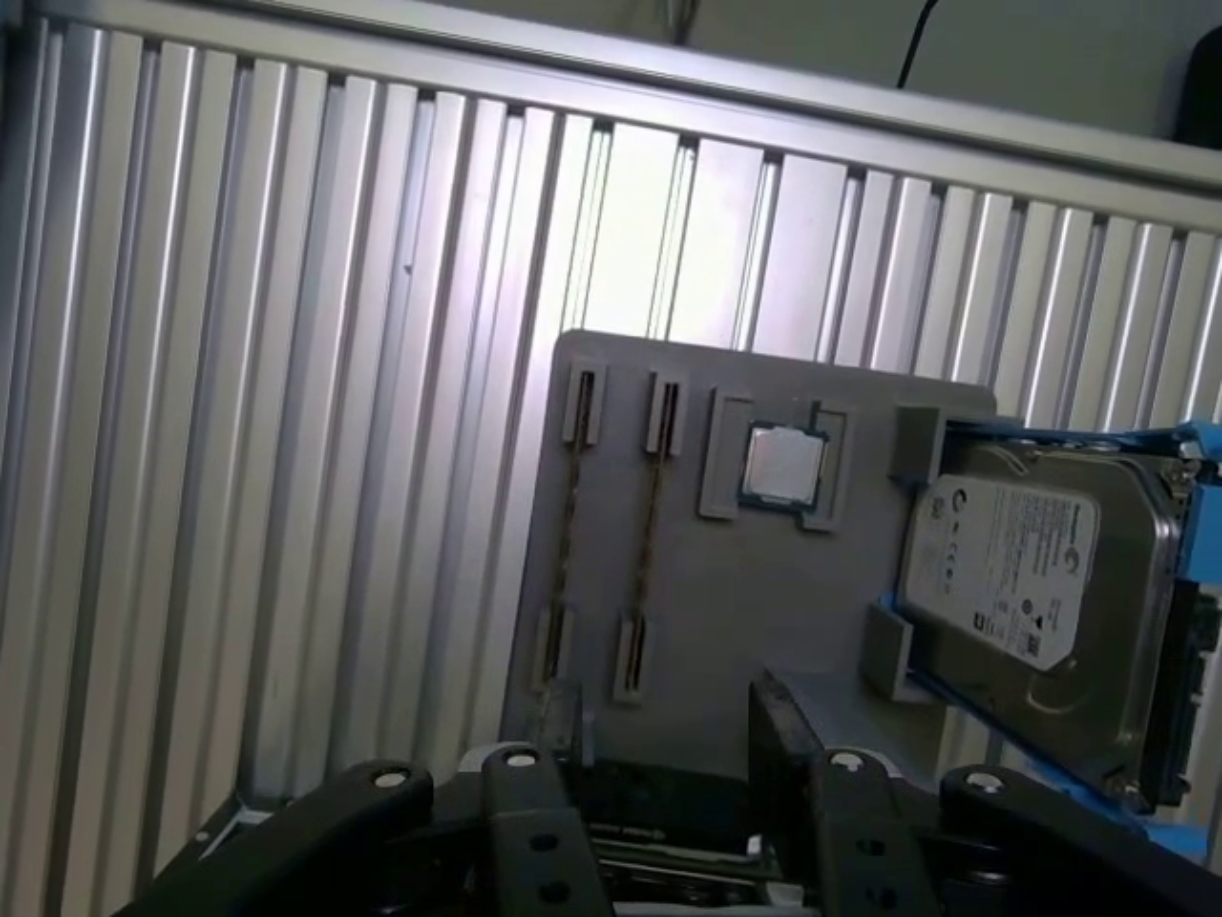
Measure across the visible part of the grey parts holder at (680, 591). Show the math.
True size ≈ 16.9 cm
Edges: (531, 535), (892, 586)
Size in pixels = sqrt((892 - 531)^2 + (586 - 535)^2) = 365 px
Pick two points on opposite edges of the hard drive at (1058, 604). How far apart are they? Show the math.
True size ≈ 10.1 cm
Edges: (1032, 747), (1088, 443)
Size in pixels = sqrt((1088 - 1032)^2 + (747 - 443)^2) = 309 px
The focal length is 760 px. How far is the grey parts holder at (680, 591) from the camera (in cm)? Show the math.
Distance = focal length * true size / size in pixels = 760 * 16.9 / 365 = 35.2 cm
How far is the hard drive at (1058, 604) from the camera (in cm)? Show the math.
Distance = focal length * true size / size in pixels = 760 * 10.1 / 309 = 24.8 cm
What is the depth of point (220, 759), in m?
0.350
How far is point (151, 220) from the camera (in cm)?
33.0
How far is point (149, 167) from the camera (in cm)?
32.9
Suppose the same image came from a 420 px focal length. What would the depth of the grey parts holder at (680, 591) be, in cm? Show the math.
Distance = focal length * true size / size in pixels = 420 * 16.9 / 365 = 19.4 cm
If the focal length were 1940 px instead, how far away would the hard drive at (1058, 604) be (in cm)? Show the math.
Distance = focal length * true size / size in pixels = 1940 * 10.1 / 309 = 63.4 cm
